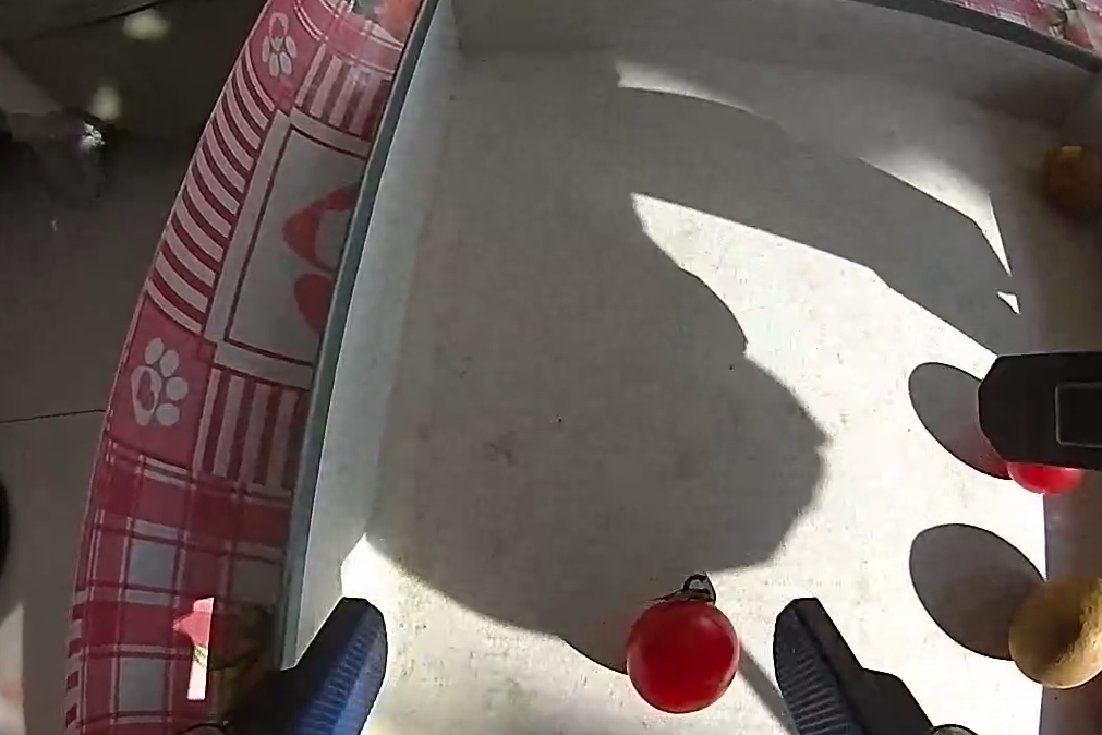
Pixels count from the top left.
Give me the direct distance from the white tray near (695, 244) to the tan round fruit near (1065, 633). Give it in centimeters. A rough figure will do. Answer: 13
